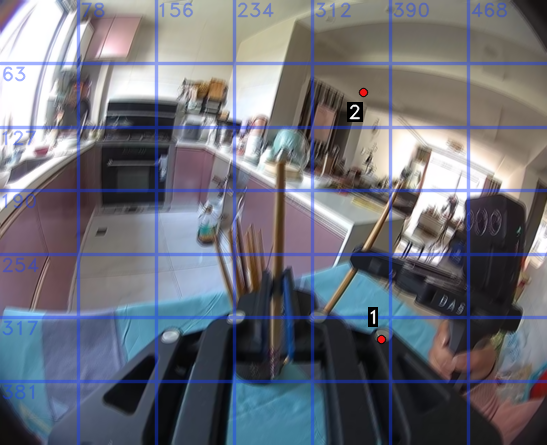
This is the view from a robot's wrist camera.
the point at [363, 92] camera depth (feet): 11
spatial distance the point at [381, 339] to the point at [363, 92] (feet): 14
